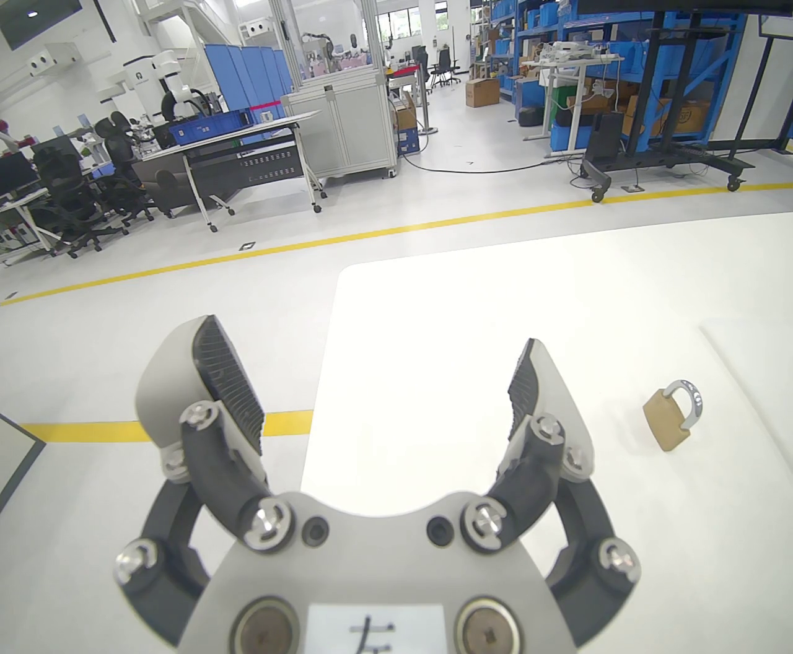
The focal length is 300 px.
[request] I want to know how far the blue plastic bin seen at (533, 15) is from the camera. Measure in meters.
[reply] 3.500 m
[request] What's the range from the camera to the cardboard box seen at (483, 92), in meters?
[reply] 4.767 m
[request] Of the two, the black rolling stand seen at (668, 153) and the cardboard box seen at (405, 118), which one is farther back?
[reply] The cardboard box
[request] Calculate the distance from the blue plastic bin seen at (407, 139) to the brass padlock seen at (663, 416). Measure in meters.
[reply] 3.908 m
